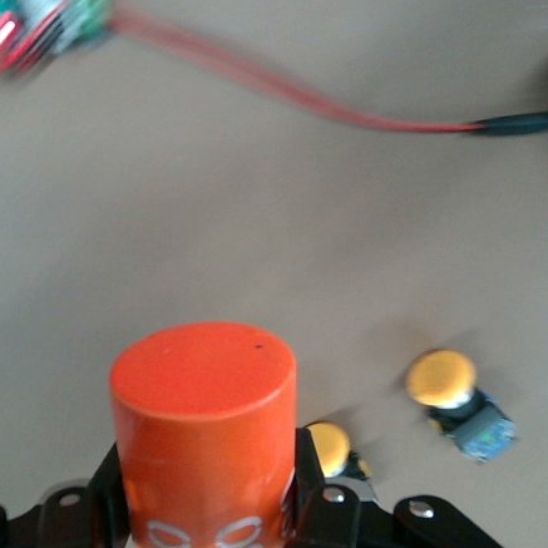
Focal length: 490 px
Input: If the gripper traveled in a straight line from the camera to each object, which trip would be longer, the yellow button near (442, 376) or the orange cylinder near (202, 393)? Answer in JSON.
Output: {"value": "the yellow button"}
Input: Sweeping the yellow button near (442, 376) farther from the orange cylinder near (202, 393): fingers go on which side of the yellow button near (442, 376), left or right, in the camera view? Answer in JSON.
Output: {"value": "left"}
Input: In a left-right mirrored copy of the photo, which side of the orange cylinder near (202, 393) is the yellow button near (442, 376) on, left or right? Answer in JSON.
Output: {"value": "left"}
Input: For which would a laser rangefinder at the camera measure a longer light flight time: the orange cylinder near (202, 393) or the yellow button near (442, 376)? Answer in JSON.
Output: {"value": "the yellow button"}
